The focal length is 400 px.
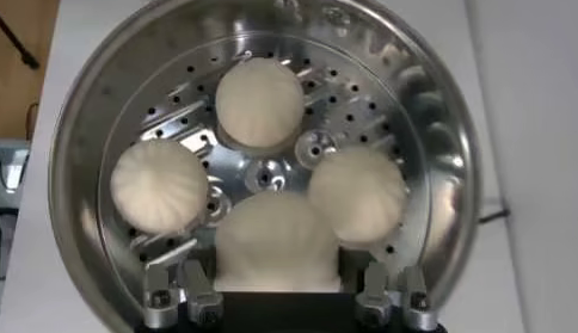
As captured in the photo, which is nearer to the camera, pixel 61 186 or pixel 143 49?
pixel 61 186

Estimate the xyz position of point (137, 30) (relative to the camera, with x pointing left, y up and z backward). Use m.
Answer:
(0.116, 0.104, -0.293)

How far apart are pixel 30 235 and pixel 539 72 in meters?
0.613

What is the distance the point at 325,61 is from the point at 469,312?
0.322 metres

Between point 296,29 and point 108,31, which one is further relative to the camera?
point 108,31

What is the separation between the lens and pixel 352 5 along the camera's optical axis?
316mm

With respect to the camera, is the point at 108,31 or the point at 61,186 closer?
the point at 61,186

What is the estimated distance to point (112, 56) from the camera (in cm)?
28.8

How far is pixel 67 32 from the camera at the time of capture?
0.529 m

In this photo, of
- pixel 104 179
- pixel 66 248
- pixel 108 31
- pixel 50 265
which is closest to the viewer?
pixel 66 248

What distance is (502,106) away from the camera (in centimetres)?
51.6

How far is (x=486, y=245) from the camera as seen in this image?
482 millimetres

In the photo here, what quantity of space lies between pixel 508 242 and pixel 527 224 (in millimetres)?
34

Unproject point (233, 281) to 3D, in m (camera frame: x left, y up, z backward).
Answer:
(0.032, -0.065, -0.223)

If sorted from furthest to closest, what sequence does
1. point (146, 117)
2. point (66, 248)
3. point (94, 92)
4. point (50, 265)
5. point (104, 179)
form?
point (50, 265) → point (146, 117) → point (104, 179) → point (94, 92) → point (66, 248)

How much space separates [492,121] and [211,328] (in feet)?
1.627

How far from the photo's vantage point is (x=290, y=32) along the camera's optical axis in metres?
0.360

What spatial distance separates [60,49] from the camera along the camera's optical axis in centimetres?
52.1

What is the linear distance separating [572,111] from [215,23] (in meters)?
0.355

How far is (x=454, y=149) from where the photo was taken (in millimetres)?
291

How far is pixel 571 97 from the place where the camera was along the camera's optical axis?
16.13 inches

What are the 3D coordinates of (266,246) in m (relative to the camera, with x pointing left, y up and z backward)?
(0.013, -0.046, -0.227)

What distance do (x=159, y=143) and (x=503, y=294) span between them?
41.3 centimetres
